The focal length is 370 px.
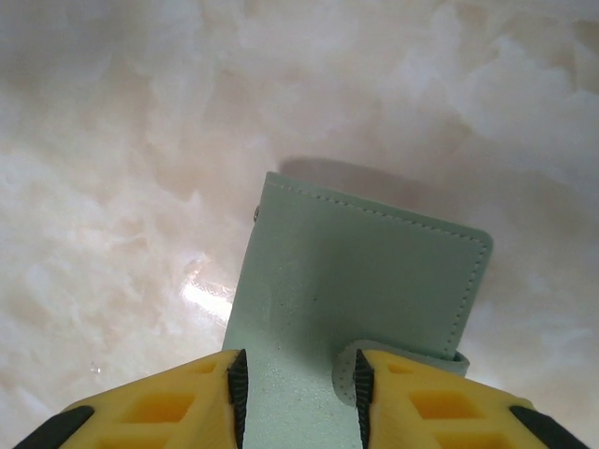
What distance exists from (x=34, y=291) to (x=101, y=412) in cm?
13.7

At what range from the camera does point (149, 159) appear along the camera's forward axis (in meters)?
0.149

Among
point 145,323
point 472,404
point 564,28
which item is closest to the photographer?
point 472,404

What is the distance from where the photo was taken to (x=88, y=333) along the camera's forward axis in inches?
6.42

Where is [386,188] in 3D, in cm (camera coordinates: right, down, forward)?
(3.1, -1.4, 13.2)

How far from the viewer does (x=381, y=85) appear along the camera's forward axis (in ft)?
0.422

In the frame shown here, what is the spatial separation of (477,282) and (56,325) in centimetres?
17.6

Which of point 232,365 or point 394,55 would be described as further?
point 394,55

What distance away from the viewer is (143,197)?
0.497 feet

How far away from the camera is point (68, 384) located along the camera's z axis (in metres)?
0.168

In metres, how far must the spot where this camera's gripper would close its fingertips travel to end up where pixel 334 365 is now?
0.025

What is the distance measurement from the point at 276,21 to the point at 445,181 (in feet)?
0.277

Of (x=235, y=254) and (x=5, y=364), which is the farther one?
(x=5, y=364)

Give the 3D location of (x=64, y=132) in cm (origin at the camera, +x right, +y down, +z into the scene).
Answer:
(-10.1, -4.1, 15.7)

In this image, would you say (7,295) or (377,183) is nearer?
(377,183)

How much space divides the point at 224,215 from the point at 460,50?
10.2cm

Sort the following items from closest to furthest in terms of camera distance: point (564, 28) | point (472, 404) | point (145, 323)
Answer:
point (472, 404), point (564, 28), point (145, 323)

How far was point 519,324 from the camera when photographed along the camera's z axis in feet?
0.415

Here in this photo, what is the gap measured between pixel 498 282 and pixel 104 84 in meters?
0.170

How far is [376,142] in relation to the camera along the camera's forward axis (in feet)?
0.429

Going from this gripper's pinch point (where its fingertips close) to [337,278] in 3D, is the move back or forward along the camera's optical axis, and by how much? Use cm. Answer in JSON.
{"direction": "forward", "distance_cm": 2.2}

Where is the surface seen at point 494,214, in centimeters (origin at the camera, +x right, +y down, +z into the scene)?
(6.7, -0.5, 12.5)

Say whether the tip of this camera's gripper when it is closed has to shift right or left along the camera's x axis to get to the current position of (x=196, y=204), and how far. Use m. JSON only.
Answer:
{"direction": "left", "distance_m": 0.042}

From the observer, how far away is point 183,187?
0.484ft

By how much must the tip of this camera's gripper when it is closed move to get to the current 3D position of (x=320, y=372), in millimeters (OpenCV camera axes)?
(6, 11, 24)

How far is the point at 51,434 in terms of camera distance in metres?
0.056
